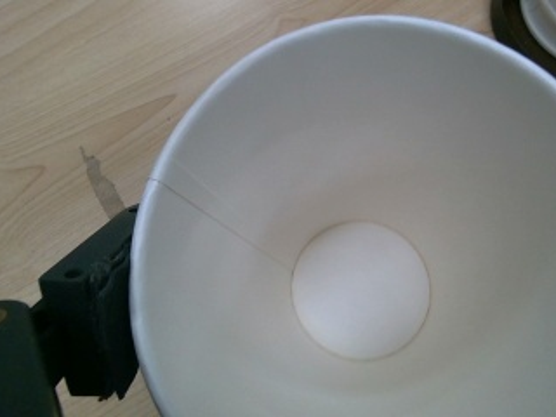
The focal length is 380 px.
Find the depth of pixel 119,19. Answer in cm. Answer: 21.1 centimeters from the camera.
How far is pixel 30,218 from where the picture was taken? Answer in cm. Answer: Somewhere near 18.2 centimeters.
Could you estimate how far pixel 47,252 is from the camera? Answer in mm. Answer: Around 177 millimeters.
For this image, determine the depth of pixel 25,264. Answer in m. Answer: I'd say 0.176 meters.
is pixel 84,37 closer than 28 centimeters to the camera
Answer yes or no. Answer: yes
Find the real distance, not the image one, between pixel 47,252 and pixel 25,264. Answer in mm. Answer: ~10 millimeters
